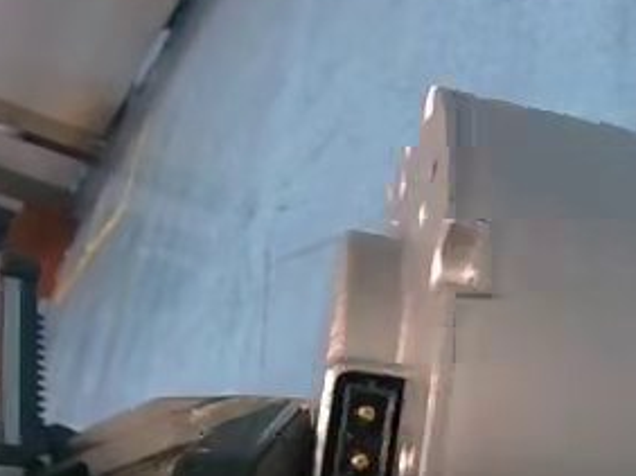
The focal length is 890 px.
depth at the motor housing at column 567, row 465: 8.0 centimeters
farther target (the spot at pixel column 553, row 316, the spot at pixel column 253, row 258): The spot at pixel column 253, row 258
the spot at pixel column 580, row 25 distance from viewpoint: 18.9 centimeters
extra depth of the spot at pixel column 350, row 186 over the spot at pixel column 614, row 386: 20.6 centimeters
